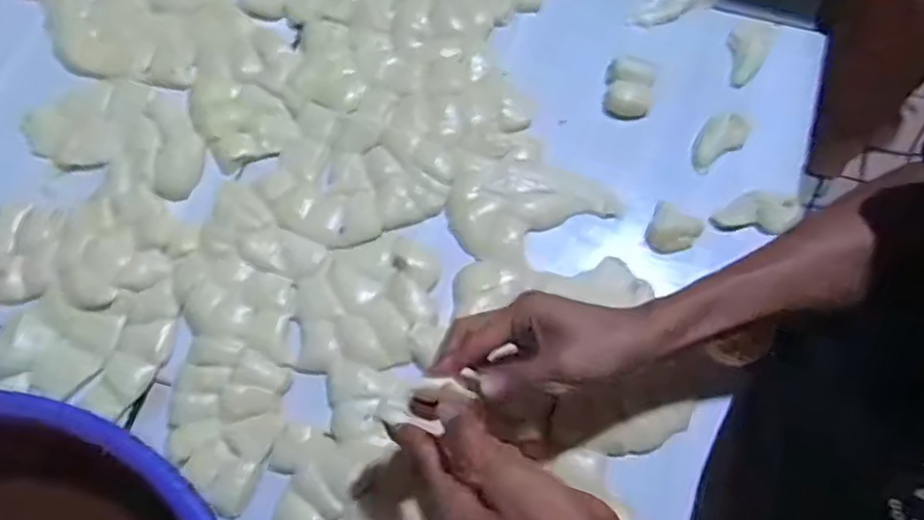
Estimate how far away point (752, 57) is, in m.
0.65
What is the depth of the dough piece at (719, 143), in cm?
61.9
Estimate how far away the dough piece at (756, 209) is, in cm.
60.1
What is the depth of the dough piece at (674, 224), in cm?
60.8
